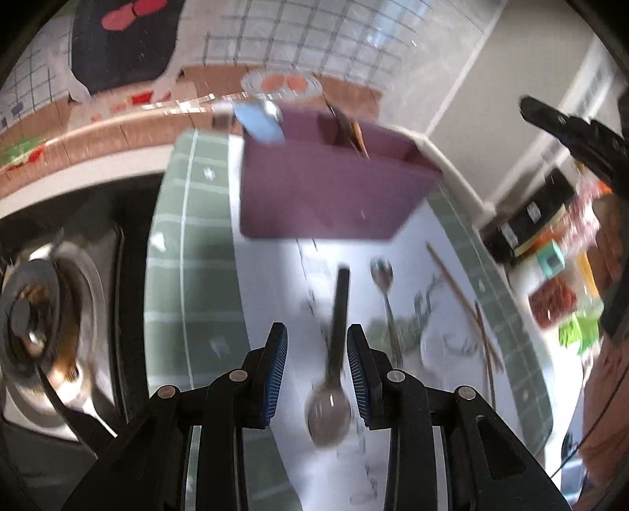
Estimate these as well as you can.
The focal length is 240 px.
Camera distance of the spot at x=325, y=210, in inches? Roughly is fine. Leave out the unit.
8
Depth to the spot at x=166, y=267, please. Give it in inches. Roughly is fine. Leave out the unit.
7
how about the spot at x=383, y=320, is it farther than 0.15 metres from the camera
yes
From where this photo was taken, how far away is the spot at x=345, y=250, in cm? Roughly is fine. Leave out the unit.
25
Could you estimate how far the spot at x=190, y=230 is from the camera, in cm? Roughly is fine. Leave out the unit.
20
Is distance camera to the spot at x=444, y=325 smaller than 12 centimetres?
no
